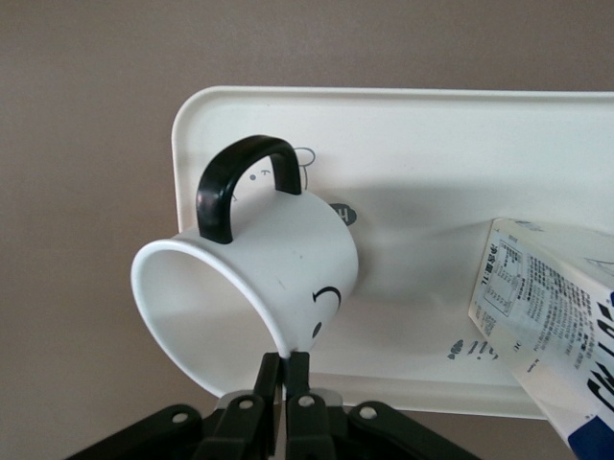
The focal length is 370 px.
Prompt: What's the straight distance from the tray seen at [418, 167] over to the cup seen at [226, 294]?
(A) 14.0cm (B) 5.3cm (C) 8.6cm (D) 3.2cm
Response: (A) 14.0cm

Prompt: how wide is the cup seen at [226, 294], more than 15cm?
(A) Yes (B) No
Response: (B) No

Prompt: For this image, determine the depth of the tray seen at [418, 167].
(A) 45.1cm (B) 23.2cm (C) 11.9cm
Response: (B) 23.2cm

